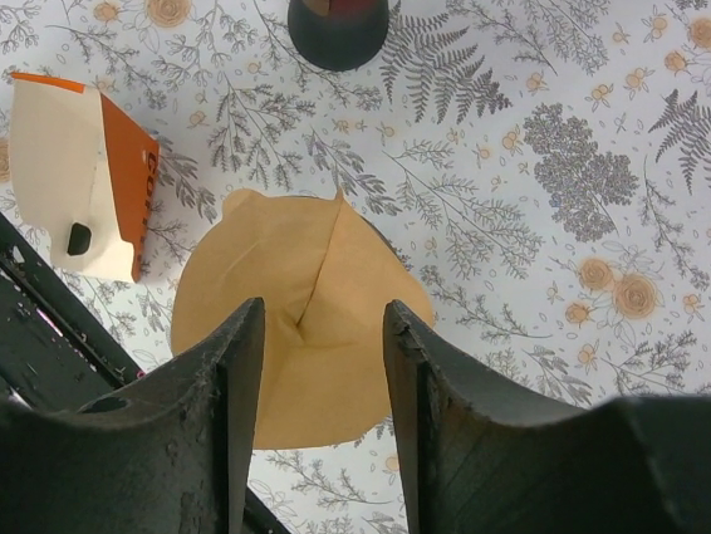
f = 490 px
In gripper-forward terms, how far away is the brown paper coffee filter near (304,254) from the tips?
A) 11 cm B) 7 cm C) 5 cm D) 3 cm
B
